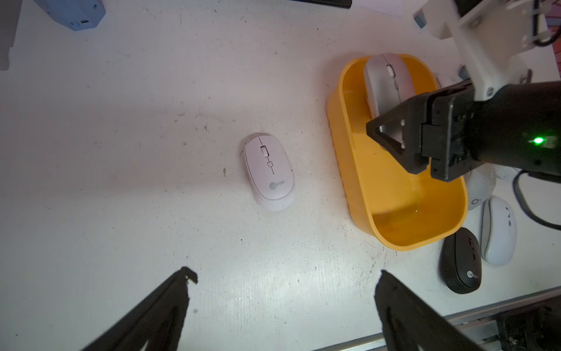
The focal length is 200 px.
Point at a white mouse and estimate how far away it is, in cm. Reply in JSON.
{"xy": [269, 170], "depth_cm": 25.7}
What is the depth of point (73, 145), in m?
0.24
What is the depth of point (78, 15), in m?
0.24
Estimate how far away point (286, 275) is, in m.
0.27
